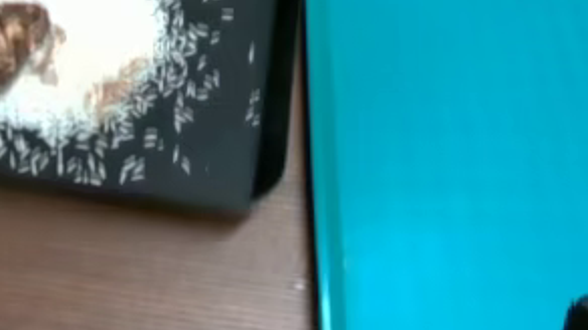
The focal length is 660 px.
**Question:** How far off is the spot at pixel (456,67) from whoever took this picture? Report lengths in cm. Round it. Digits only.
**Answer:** 39

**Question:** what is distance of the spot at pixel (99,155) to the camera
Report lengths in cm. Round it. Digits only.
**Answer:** 33

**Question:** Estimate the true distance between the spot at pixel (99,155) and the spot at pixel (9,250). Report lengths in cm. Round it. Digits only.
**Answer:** 6

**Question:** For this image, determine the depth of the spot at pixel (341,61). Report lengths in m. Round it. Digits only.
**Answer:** 0.38

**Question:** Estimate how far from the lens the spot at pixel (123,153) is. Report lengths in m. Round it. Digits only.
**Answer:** 0.34

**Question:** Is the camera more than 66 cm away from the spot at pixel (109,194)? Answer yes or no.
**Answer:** no

